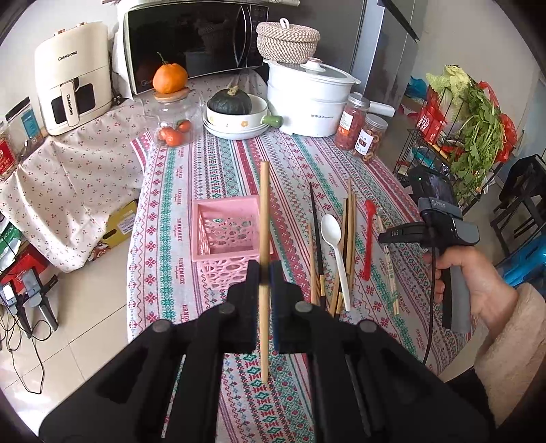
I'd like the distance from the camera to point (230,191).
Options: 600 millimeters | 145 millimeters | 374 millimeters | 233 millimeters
374 millimeters

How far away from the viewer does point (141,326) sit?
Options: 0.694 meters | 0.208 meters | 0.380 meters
0.208 meters

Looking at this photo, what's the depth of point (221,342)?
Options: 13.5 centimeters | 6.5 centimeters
6.5 centimeters

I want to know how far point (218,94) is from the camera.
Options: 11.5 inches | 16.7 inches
16.7 inches

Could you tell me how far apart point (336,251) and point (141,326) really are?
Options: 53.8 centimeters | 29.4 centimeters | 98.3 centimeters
29.4 centimeters

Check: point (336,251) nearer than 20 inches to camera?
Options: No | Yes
Yes

